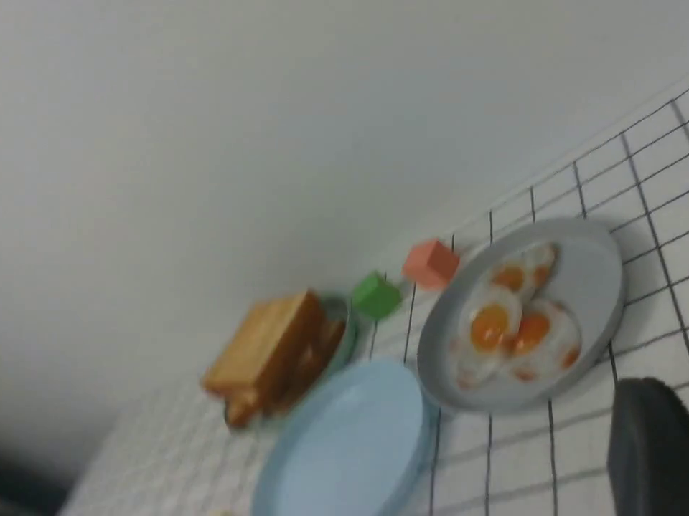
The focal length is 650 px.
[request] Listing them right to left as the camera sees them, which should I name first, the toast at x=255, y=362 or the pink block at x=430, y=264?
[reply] the pink block
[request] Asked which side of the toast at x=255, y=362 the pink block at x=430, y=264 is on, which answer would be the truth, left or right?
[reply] right
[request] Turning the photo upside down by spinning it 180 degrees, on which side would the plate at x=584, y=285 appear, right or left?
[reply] left
